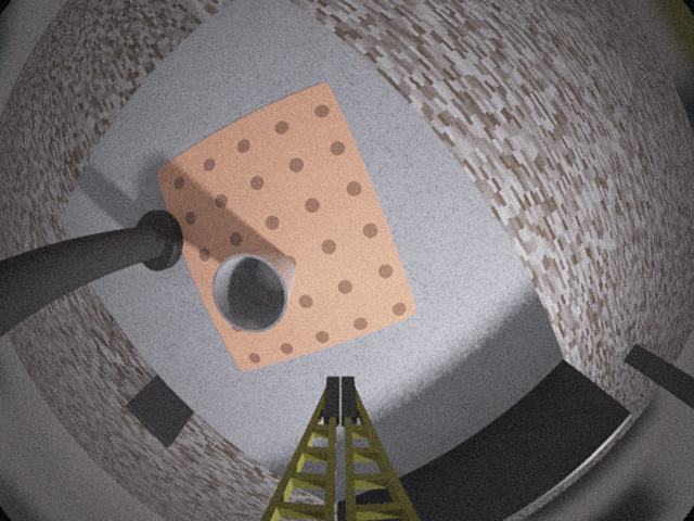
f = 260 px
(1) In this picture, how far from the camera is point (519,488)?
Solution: It's 9.9 in away.
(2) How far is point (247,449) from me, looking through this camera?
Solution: The depth is 15.8 in.
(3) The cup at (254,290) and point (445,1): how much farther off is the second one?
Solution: 22.7 in farther.
